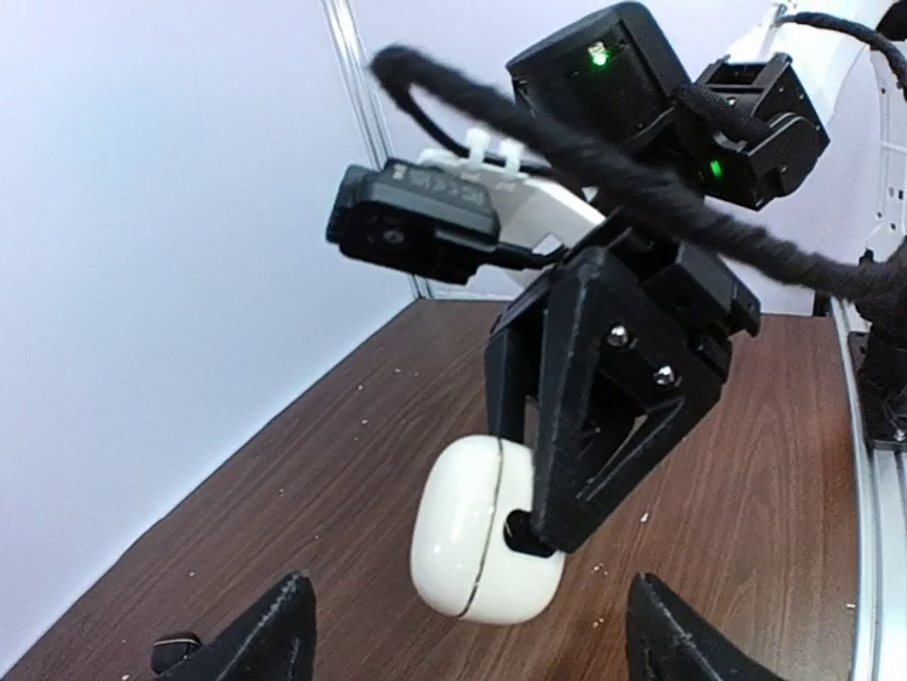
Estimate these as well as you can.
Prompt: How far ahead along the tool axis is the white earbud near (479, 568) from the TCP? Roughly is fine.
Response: 2 cm

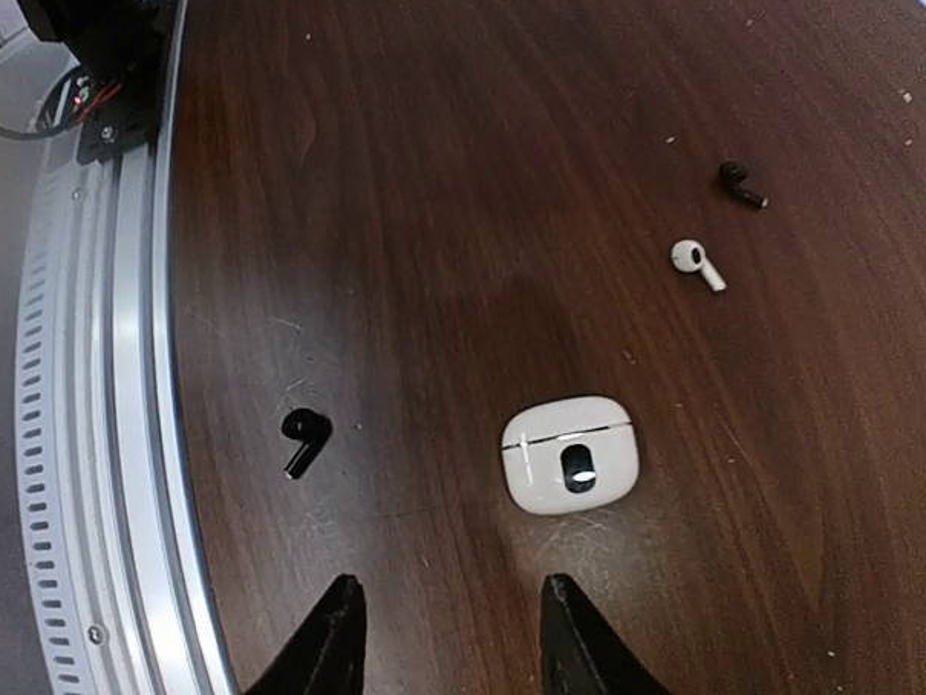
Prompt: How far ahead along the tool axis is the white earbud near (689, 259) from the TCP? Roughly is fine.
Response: 15 cm

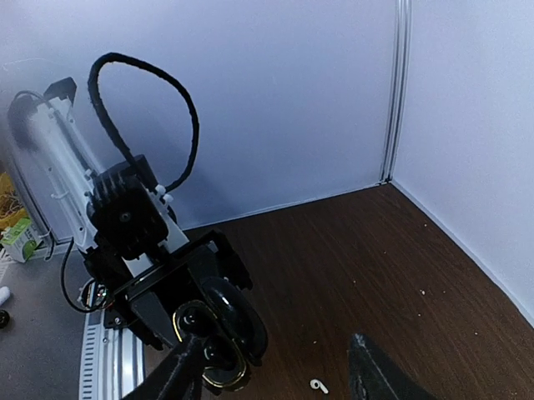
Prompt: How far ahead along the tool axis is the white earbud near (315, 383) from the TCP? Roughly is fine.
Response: 15 cm

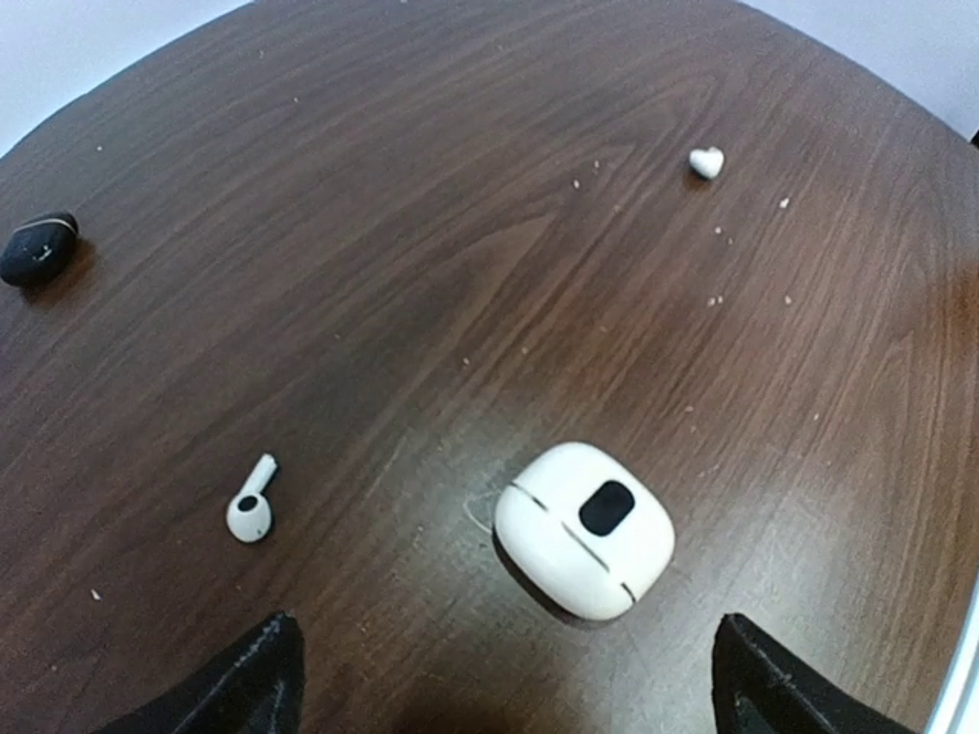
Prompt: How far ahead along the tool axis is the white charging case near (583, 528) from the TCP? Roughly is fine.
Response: 5 cm

